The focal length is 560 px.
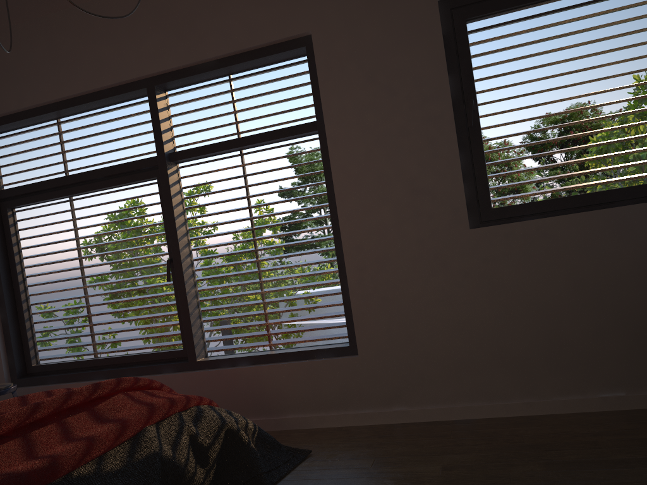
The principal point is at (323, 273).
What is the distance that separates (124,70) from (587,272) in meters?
3.07

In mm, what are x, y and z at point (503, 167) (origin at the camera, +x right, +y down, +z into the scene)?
(1003, -588, 3112)

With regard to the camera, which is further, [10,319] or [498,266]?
[10,319]

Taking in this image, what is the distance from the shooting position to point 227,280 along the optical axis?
3720 millimetres

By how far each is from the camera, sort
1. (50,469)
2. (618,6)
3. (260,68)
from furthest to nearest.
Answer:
(260,68), (618,6), (50,469)

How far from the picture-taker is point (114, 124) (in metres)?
3.87

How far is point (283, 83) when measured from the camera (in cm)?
353

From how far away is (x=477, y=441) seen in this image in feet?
9.19

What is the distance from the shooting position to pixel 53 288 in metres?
4.10

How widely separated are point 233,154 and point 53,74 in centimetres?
136

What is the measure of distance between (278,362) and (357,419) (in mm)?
611

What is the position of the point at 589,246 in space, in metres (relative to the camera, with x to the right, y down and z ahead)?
(1.40, -0.14, 2.95)

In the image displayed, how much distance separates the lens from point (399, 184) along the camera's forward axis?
3.20 meters

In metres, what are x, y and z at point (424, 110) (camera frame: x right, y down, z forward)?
(0.57, -0.91, 3.13)

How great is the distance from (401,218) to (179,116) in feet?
5.49

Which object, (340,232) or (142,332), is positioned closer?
(340,232)

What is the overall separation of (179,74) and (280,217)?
1124mm

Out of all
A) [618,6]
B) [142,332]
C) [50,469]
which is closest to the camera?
[50,469]

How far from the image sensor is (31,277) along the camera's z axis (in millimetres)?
4148

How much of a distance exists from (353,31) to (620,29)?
4.62 ft

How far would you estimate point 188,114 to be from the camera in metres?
3.72

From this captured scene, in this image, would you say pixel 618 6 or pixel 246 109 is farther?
pixel 246 109

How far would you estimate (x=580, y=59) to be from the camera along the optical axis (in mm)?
2972
